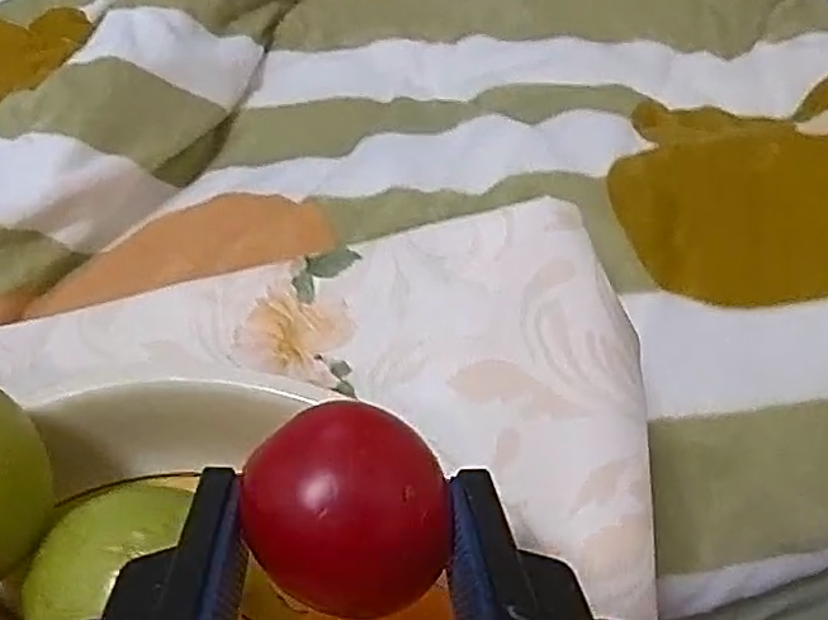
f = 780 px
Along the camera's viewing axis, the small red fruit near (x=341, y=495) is 104 mm out.
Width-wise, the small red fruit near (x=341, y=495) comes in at 30 mm.
